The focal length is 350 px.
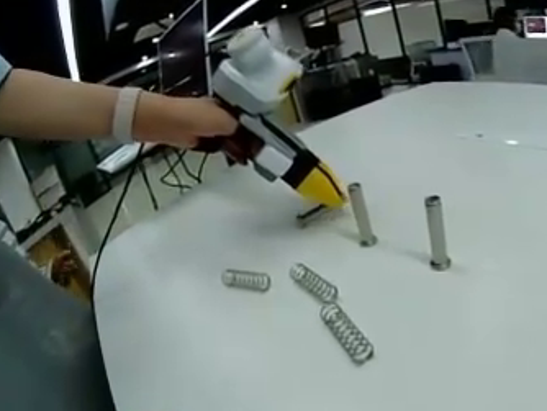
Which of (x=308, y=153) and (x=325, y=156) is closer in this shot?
(x=308, y=153)

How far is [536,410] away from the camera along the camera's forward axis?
11.1 cm

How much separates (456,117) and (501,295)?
20.97 inches

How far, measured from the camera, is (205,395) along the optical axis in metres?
0.213

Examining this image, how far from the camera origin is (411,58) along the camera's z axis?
191.08 inches

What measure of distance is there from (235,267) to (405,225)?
17.7 centimetres

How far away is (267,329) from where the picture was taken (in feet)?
0.823

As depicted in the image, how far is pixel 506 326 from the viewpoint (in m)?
0.165

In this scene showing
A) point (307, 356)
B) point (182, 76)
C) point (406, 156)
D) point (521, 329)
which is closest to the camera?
point (521, 329)

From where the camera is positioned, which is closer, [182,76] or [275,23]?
[182,76]

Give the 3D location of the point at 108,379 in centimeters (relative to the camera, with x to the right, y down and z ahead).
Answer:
(-16.4, 14.7, 27.1)

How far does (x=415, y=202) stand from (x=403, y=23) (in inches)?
234.11

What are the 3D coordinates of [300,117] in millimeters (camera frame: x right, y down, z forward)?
(349, -1307, 5021)

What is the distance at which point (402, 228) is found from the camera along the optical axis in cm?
30.9

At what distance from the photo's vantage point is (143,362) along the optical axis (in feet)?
0.896

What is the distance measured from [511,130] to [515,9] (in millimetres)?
3013

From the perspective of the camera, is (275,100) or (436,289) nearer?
(436,289)

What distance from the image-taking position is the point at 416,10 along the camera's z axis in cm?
487.5

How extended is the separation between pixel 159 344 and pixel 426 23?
610.3cm

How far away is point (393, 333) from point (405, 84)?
547.4cm

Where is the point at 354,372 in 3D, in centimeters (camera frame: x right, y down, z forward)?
(4.6, 9.9, 18.5)

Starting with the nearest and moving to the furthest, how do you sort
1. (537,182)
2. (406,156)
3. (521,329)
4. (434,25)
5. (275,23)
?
(521,329), (537,182), (406,156), (434,25), (275,23)

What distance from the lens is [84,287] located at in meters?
2.002
